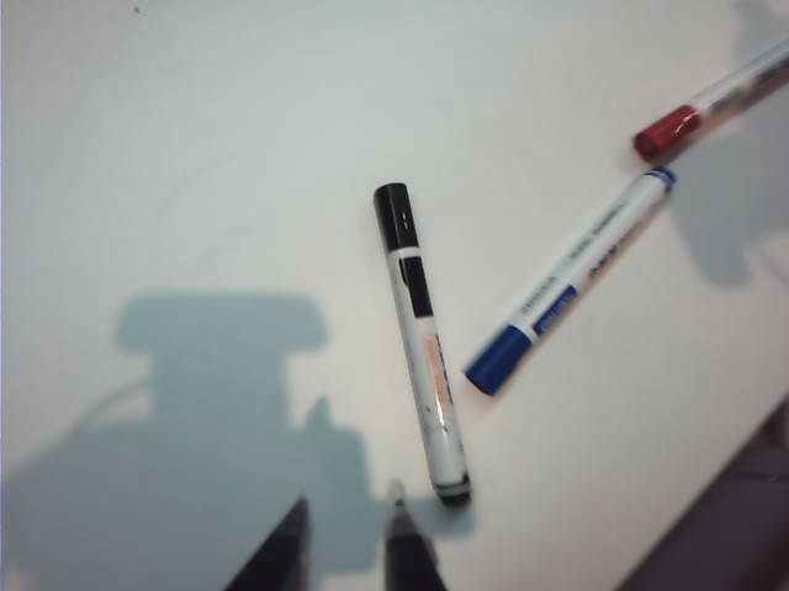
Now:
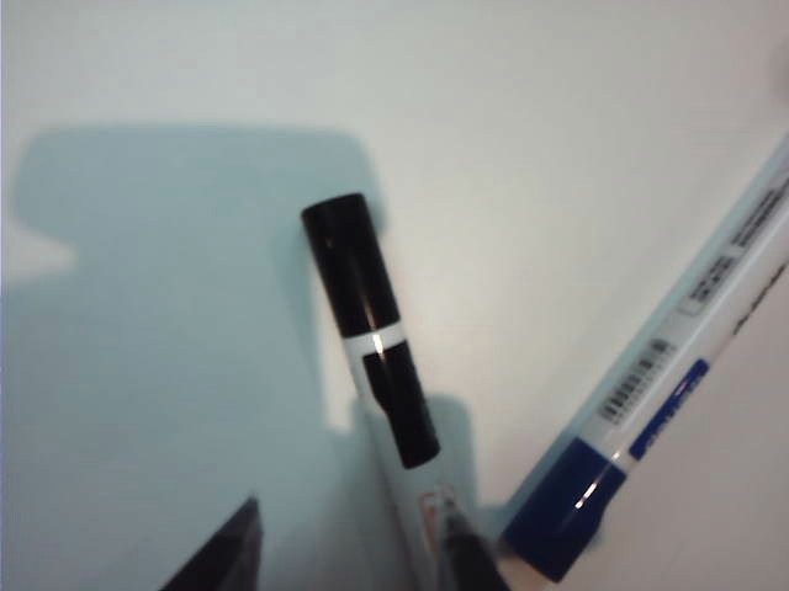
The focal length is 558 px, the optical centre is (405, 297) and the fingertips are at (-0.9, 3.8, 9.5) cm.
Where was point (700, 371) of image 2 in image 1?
[572, 292]
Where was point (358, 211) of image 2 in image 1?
[403, 190]
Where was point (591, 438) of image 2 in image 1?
[514, 323]
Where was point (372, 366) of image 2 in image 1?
[403, 264]
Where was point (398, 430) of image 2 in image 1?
[413, 298]
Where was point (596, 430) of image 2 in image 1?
[517, 319]
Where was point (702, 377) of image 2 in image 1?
[572, 295]
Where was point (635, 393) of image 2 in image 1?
[537, 300]
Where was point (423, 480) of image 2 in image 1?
[424, 326]
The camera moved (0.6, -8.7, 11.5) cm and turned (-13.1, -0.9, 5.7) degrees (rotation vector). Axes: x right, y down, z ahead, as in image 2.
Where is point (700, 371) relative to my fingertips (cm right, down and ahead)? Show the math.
Same point in image 1: (572, 292)
Lens distortion: small
Without the rotation = (572, 292) rotated by (13.1, 0.9, -5.7) degrees = (579, 144)
Disparity in y = 144 - 371 = -227 px
Pixels from centre = 144 - 297 = -153 px
Depth = (focal length * move down - pixels from centre * move ahead) / disparity = (558 * (-8.7) - (-153) * 11.5) / (-227) = (-4854.6 - (-1759.5)) / (-227) = -3095.1 / (-227) = 13.6 cm
Right of the camera = (x - centre x) * depth / focal length = (700 - 405) * 13.6 / 558 = 7.2 cm
Down from the camera = (y - centre y) * depth / focal length = (371 - 297) * 13.6 / 558 = 1.8 cm
Offset = (right, down, depth) - fingertips = (7.2, 1.8, 13.6) - (-0.9, 3.8, 9.5) = (8.1, -2.0, 4.1) cm
Between the fingers? no
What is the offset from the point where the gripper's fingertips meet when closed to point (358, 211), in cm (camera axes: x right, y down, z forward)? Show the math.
Same point in image 1: (403, 190)
Lens distortion: small
Without the rotation = (403, 190) rotated by (13.1, 0.9, -5.7) degrees = (394, 50)
Disparity in y = 50 - 211 = -161 px
Pixels from centre = 50 - 297 = -247 px
Depth = (focal length * move down - pixels from centre * move ahead) / disparity = (558 * (-8.7) - (-247) * 11.5) / (-161) = (-4854.6 - (-2840.5)) / (-161) = -2014.1 / (-161) = 12.5 cm
Right of the camera = (x - centre x) * depth / focal length = (358 - 405) * 12.5 / 558 = -1.1 cm
Down from the camera = (y - centre y) * depth / focal length = (211 - 297) * 12.5 / 558 = -1.9 cm
Offset = (right, down, depth) - fingertips = (-1.1, -1.9, 12.5) - (-0.9, 3.8, 9.5) = (-0.2, -5.7, 3.0) cm
Between the fingers? no
